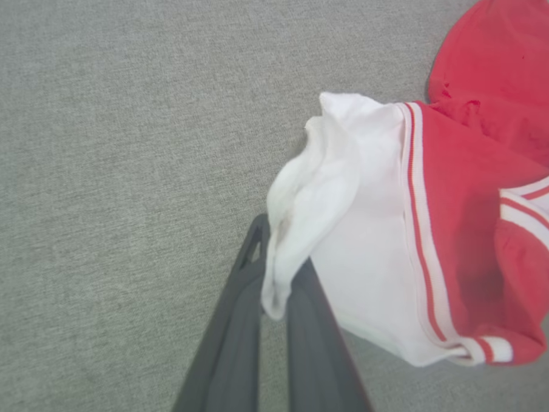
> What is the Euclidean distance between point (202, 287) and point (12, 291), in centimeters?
Approx. 9.1 centimeters.
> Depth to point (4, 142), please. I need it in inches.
Approx. 6.5 inches.
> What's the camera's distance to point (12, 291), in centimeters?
Approx. 14.3 centimeters.
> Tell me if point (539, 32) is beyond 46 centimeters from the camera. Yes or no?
No.
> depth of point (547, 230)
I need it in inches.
Approx. 5.0 inches.
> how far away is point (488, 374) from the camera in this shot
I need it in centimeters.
Approx. 16.1 centimeters.
